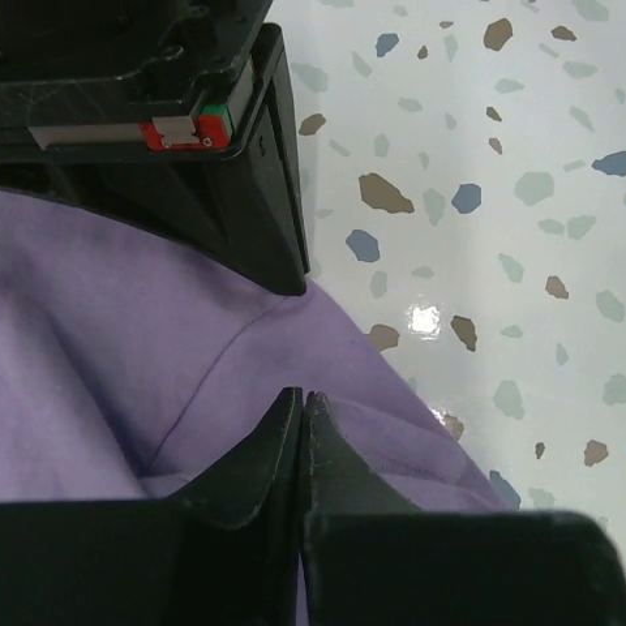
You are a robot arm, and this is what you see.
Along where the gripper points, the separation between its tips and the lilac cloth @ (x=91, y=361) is 33 millimeters.
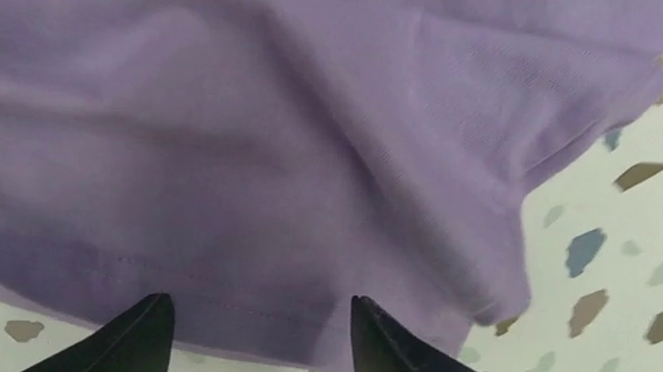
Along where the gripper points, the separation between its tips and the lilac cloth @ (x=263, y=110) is 32 millimeters.
